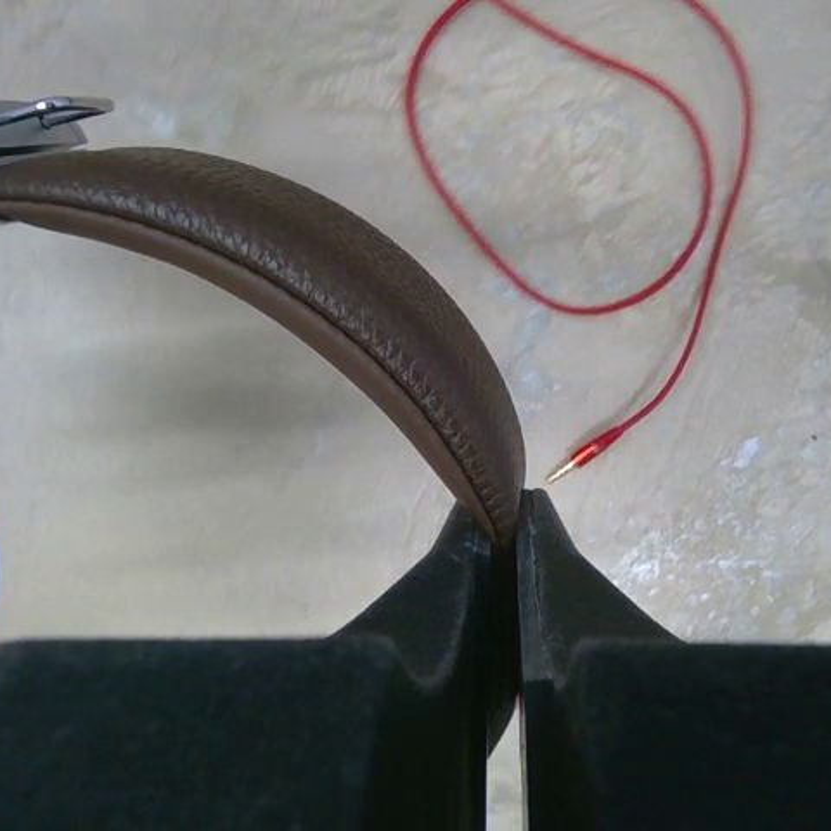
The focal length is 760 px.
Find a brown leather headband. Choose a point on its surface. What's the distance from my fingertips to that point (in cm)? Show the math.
Where the fingertips would meet: at (504, 504), depth ≈ 15.0 cm
Brown leather headband: at (179, 206), depth ≈ 10.4 cm
Forward = object depth − fingertip depth = 10.4 − 15.0 = -4.6 cm
Right of the fingertips ≈ -4.5 cm
Down from the fingertips ≈ -4.6 cm
Distance = √(forward² + right² + down²) = √((-4.6)² + (-4.5)² + (-4.6)²) = 7.9 cm
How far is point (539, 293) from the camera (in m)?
0.316
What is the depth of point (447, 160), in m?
0.303
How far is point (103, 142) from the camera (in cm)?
28.5
